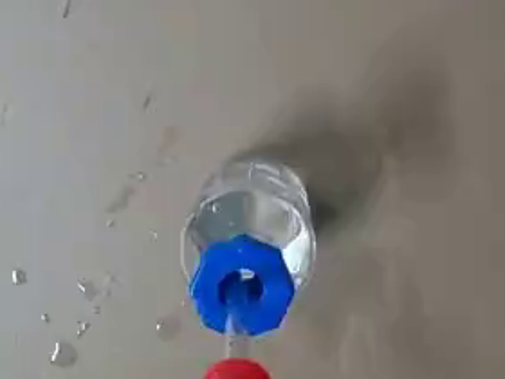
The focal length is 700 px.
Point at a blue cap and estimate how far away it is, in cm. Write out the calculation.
Position in the image: (242, 278)
Edge pixels: (226, 241), (257, 334)
Size in the image = √((257 - 226)² + (334 - 241)²) = 98 px
Real size ≈ 3.4 cm
Depth = focal length × real size / size in the image = 700 × 3.4 / 98 = 24.3 cm
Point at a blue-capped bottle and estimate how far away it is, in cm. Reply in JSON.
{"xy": [249, 237], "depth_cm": 24.4}
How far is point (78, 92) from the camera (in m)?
0.327
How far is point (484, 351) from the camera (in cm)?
36.2
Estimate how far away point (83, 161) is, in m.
0.335
